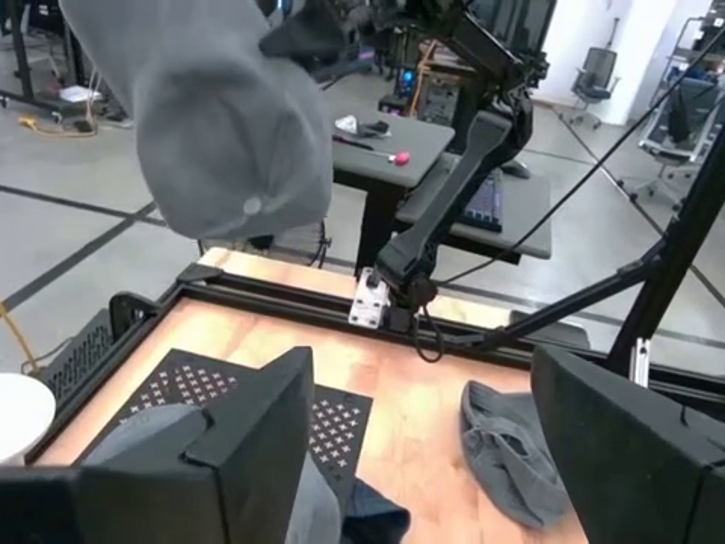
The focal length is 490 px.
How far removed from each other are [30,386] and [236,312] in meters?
0.411

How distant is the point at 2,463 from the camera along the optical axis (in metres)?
0.357

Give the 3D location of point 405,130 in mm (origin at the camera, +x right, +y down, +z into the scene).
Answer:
(126, -409, 1421)

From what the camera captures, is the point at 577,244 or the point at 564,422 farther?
the point at 577,244

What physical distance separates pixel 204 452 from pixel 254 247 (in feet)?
7.086

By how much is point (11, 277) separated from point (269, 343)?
2072mm

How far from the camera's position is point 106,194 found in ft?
10.132

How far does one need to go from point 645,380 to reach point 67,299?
2237 mm

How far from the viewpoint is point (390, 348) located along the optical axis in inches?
31.14

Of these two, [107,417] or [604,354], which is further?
[604,354]

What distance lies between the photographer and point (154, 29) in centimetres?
36.4

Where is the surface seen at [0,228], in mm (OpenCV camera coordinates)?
(-1876, -223, 2569)

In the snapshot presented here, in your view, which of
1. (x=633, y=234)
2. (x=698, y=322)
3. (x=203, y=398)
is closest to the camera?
(x=203, y=398)

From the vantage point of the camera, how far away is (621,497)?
7.3cm

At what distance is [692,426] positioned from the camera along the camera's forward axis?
66 mm

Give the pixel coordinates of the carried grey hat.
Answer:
(228, 129)

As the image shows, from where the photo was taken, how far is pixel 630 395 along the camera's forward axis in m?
0.078

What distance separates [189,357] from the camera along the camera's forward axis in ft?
1.672
